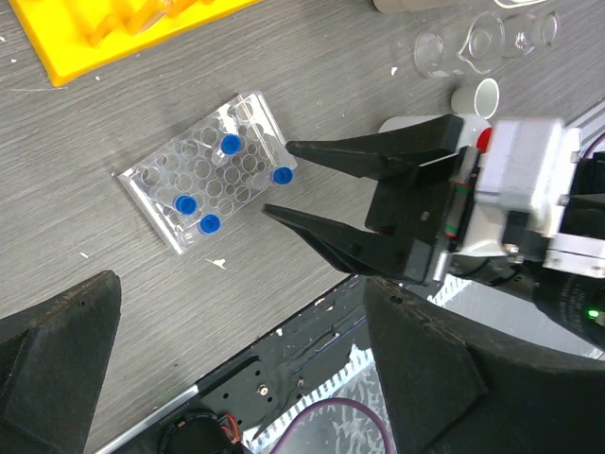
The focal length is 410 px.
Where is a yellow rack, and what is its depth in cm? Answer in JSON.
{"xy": [84, 33], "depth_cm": 28.4}
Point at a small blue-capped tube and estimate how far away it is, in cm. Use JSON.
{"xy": [279, 172], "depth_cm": 30.7}
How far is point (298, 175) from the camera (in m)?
0.411
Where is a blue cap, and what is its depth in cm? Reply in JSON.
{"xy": [210, 222], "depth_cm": 28.9}
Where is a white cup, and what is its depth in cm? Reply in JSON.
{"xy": [474, 99], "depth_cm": 45.7}
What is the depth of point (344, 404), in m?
0.499
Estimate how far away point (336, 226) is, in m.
0.262
